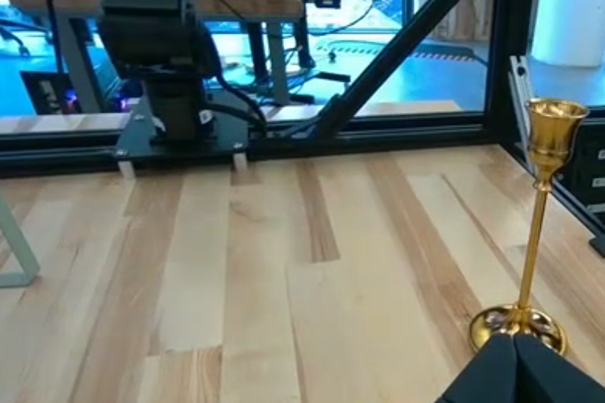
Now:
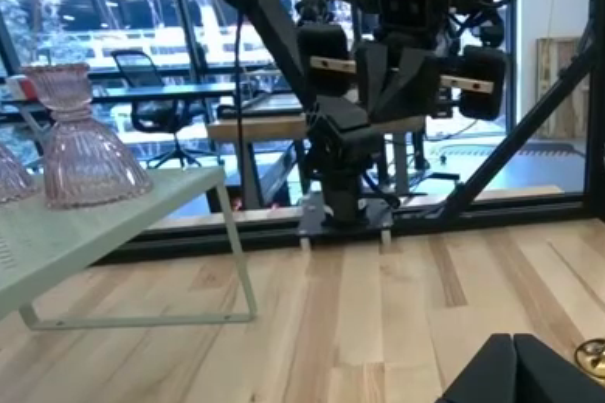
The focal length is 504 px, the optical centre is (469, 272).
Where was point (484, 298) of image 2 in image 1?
[362, 250]
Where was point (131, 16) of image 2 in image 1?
out of view
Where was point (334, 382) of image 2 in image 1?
[147, 379]
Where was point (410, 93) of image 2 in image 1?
out of view
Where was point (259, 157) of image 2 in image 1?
[94, 38]
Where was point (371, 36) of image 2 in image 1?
out of view
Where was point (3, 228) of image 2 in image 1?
out of view
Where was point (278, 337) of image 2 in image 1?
[71, 309]
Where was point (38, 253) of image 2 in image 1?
out of view
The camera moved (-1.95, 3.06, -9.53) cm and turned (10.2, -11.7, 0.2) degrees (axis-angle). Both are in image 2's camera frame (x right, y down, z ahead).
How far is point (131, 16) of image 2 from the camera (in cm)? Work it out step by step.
Match in image 1: out of view, so can't triangulate
Estimated depth ≈ 379.0 cm
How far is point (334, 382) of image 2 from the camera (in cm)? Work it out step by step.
Match in image 1: (147, 379)
Lens distortion: small
With the camera's turn undone = (147, 379) rotated by (-10.2, 11.7, -0.2) degrees = (265, 462)
Shift in y = 462 - 382 = 80 px
Pixels from centre = 462 - 272 = 190 px
Depth = (focal length × move down - pixels from centre × move ahead) / shift = (504 × 3.06 - 190 × (-9.53)) / 80 = (1542.24 - (-1810.7)) / 80 = 3352.94 / 80 = 41.9 cm
